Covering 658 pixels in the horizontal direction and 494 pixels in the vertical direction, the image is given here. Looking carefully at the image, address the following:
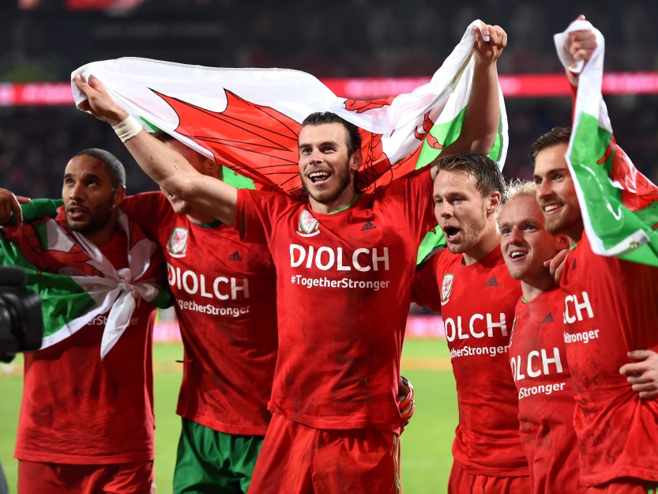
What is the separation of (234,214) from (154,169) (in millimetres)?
462

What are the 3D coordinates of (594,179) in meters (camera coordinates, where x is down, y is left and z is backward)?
(-0.27, -1.05, -6.68)

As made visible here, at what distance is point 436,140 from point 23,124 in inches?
2203

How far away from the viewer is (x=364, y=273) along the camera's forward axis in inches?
324

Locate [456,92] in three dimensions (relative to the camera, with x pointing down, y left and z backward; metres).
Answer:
(-0.85, -0.70, -9.32)

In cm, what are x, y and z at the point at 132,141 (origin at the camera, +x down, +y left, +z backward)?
(-53, 100, -860)

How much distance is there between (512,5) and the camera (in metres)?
54.3

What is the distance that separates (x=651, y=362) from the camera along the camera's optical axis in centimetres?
678

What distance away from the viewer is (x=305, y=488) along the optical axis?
26.1 feet

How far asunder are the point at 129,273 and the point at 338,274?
2312 millimetres

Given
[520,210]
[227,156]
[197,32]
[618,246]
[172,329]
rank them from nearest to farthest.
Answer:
[618,246]
[520,210]
[227,156]
[172,329]
[197,32]

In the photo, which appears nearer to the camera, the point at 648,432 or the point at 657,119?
the point at 648,432

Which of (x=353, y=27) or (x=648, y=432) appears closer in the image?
(x=648, y=432)

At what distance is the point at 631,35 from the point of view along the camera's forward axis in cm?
5409

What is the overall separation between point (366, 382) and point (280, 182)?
5.60ft

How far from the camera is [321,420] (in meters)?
8.05

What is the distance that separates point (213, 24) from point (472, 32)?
154 ft

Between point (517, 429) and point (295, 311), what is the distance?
1261 mm

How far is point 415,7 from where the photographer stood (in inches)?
2209

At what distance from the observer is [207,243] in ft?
31.9

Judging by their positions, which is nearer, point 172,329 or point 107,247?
point 107,247

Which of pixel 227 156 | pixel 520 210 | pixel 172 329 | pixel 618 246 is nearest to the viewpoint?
pixel 618 246

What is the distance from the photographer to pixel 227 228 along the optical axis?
976cm
